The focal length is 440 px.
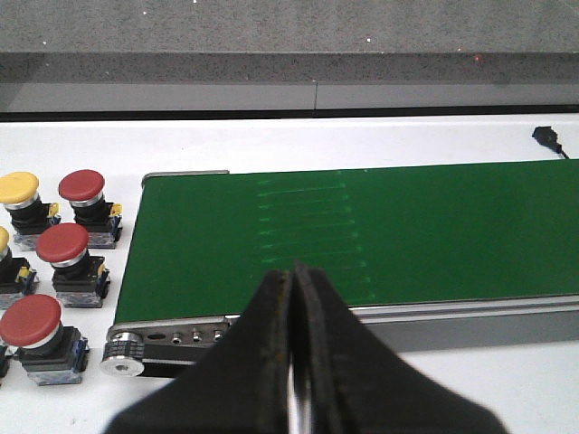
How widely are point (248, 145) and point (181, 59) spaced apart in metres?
0.128

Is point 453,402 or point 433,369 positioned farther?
point 433,369

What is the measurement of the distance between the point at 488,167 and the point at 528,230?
0.079m

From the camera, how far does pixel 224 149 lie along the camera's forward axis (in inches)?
21.67

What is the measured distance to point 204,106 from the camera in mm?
590

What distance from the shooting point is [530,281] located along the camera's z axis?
0.336 metres

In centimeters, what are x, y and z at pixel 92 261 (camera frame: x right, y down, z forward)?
(-16.7, 5.5, 37.7)

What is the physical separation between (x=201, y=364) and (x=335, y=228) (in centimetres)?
30.3

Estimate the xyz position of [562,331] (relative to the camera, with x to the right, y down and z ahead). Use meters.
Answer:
(0.223, 0.110, 0.367)

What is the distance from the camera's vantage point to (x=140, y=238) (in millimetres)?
359

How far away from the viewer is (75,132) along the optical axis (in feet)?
1.861

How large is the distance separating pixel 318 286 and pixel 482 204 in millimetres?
334

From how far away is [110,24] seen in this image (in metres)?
0.573

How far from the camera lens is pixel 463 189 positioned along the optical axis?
0.407 meters

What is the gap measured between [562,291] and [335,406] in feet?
1.087

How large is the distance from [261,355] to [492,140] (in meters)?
0.570

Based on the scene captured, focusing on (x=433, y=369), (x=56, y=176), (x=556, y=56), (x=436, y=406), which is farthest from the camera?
(x=556, y=56)

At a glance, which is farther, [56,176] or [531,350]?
[56,176]

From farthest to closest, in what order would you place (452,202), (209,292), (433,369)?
(452,202)
(433,369)
(209,292)

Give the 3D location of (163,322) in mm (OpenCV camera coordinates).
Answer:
(-87, 86, 305)

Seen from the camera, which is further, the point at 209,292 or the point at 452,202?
the point at 452,202

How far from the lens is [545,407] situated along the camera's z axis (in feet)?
1.114

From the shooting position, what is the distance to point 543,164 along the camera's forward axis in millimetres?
430
